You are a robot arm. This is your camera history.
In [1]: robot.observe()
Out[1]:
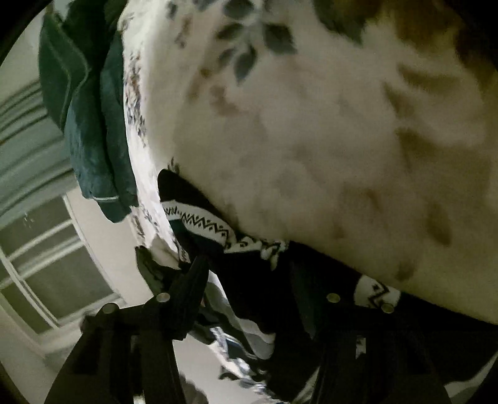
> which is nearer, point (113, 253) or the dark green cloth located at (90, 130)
The dark green cloth located at (90, 130)
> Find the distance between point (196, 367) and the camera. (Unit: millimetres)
1472 millimeters
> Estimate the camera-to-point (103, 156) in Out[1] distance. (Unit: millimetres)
355 millimeters
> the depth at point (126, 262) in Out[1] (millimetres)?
1329 millimeters
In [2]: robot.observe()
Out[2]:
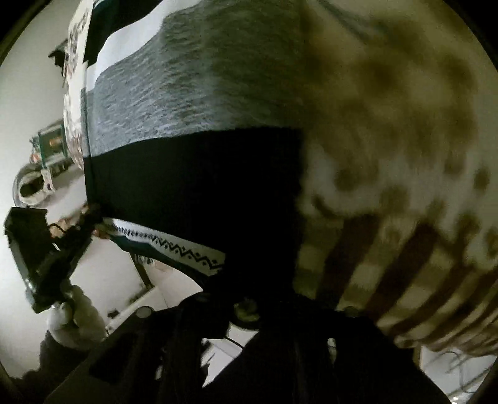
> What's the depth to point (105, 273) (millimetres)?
1607 millimeters
